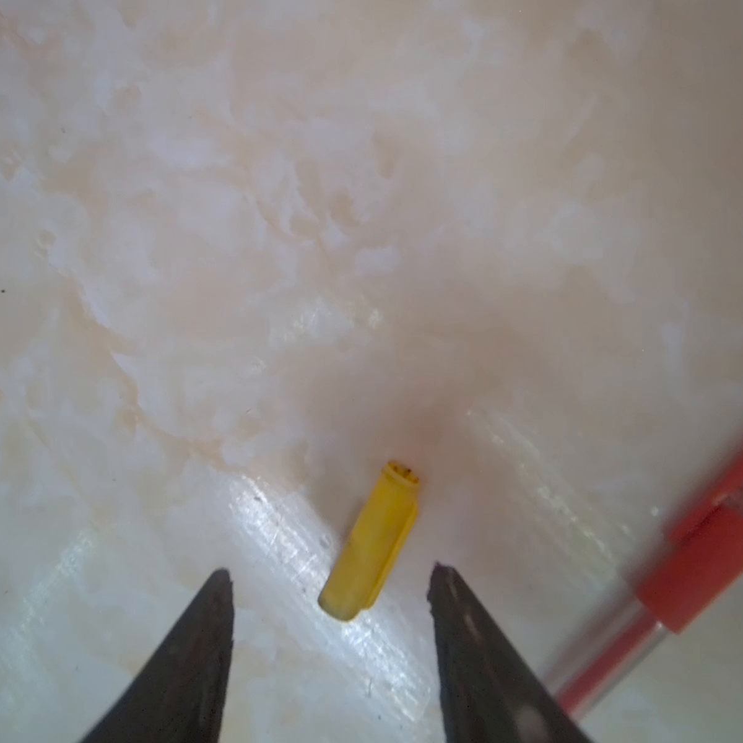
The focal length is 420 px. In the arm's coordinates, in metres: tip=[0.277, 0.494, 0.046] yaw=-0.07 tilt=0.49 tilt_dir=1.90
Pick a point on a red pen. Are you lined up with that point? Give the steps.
Red pen: pixel (727, 553)
Where the gripper would land: (347, 548)
Error right in the image ≈ 0.093 m
Error up in the image ≈ 0.008 m
Image right, in the arm's axes = (cos(yaw), sin(yaw)) = (cos(-0.07), sin(-0.07)) = (0.998, -0.070)
Image up, in the arm's axes = (-sin(yaw), cos(yaw)) = (0.070, 0.998)
Move = error right · image right + error up · image up = 0.093 · (0.998, -0.070) + 0.008 · (0.070, 0.998) = (0.093, 0.001) m
New position = tip + move = (0.277, 0.494) + (0.093, 0.001) = (0.370, 0.495) m
Distance to move = √(0.093² + 0.001²) = 0.093 m
Lined up (within 0.02 m)? 0.093 ≥ 0.02, so no
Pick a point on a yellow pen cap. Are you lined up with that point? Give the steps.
Yellow pen cap: pixel (374, 546)
Where the gripper would land: (347, 548)
Error right in the image ≈ 0.008 m
Error up in the image ≈ 0.002 m
Image right, in the arm's axes = (cos(yaw), sin(yaw)) = (cos(-0.07), sin(-0.07)) = (0.998, -0.070)
Image up, in the arm's axes = (-sin(yaw), cos(yaw)) = (0.070, 0.998)
Move = error right · image right + error up · image up = 0.008 · (0.998, -0.070) + 0.002 · (0.070, 0.998) = (0.008, 0.001) m
New position = tip + move = (0.277, 0.494) + (0.008, 0.001) = (0.285, 0.495) m
Distance to move = √(0.008² + 0.001²) = 0.008 m
Lined up (within 0.02 m)? 0.008 < 0.02, so yes
